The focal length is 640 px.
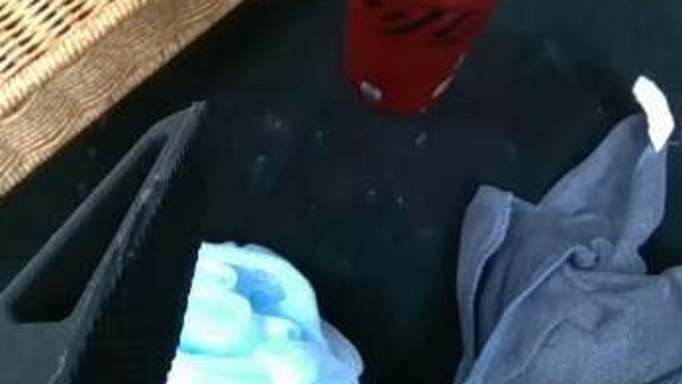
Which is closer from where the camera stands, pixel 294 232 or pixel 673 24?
pixel 294 232

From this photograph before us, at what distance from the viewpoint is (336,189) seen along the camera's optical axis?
31.1cm

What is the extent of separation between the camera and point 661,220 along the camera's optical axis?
0.312m

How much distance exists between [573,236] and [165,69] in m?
0.212

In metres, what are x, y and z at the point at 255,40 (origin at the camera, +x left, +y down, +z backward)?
(0.043, -0.078, -0.324)

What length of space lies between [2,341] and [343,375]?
15.9 cm

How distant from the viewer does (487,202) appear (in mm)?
287

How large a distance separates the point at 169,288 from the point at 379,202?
214 mm

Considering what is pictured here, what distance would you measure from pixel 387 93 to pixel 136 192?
8.23 inches

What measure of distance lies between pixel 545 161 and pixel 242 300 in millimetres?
179

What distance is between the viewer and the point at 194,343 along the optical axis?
0.693ft

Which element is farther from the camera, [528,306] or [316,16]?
[316,16]

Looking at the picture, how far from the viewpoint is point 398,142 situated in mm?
316

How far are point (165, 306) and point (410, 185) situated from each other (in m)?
0.221

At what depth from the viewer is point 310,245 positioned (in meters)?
0.306

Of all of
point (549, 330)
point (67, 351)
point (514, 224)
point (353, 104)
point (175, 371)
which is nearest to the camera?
point (67, 351)

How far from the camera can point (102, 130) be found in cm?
31.2

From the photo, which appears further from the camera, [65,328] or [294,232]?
[294,232]

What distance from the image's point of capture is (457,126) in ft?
1.047

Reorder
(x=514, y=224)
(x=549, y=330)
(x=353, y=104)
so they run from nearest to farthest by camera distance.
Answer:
1. (x=549, y=330)
2. (x=514, y=224)
3. (x=353, y=104)

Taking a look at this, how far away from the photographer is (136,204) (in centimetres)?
9.5

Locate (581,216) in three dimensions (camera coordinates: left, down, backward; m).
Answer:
(-0.117, 0.012, -0.300)

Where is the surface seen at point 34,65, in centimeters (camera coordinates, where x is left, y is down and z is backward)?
(11.6, -4.8, -24.7)
